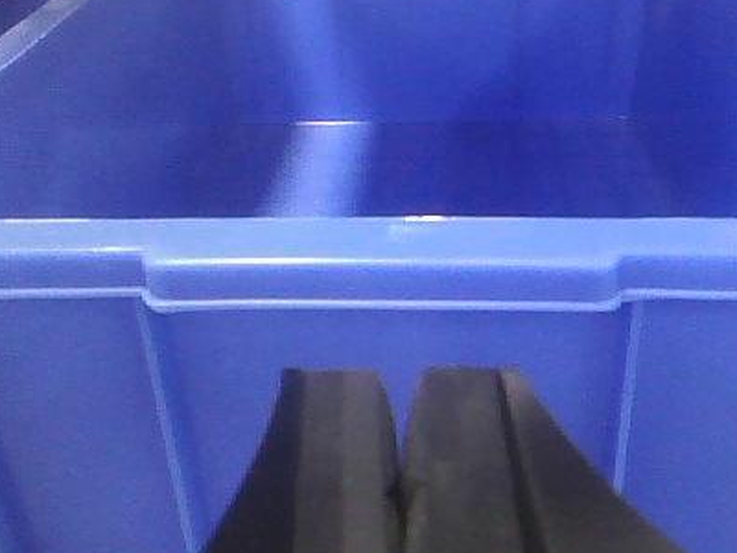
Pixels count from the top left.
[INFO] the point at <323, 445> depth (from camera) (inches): 3.8
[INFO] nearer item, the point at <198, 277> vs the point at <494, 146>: point at <198, 277>
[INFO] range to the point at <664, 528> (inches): 12.0
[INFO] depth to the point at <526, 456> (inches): 3.7
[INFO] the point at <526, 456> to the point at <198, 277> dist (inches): 6.4
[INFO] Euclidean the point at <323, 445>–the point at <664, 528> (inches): 9.5
